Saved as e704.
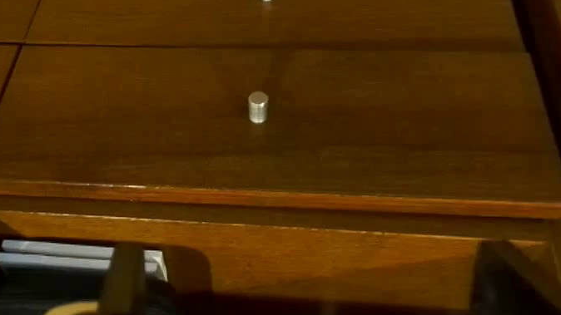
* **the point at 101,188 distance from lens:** 35.6 cm
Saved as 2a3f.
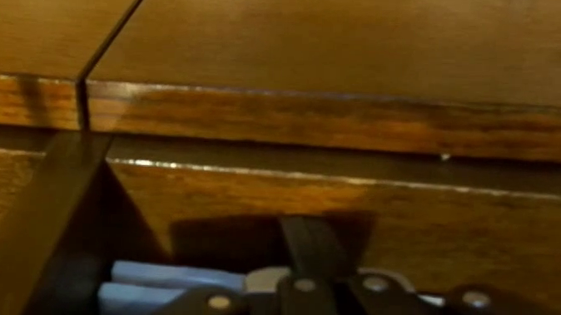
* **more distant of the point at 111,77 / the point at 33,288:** the point at 111,77
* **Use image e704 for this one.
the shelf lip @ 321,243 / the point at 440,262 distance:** 7.4 cm
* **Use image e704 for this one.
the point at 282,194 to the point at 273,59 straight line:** 11.2 cm
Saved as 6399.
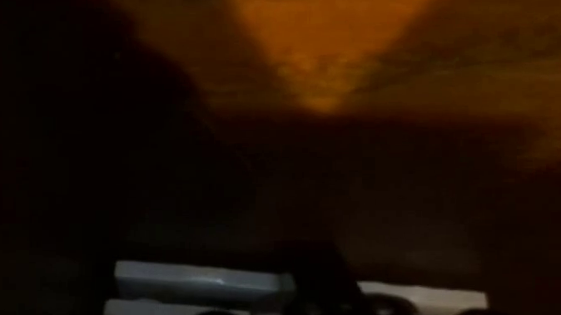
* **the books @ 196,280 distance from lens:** 14.5 cm
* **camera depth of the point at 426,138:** 11.7 cm
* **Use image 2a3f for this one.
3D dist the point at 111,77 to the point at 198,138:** 2.9 cm
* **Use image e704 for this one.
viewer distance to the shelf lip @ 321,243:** 37.7 cm
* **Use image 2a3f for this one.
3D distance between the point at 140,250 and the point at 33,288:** 6.4 cm
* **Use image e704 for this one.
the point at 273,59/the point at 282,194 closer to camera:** the point at 282,194
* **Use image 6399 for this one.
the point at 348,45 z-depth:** 10.0 cm
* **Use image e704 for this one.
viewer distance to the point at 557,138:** 42.2 cm
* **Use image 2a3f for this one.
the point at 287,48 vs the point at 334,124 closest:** the point at 334,124
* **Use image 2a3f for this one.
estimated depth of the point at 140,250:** 17.5 cm
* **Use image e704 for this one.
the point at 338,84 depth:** 41.3 cm
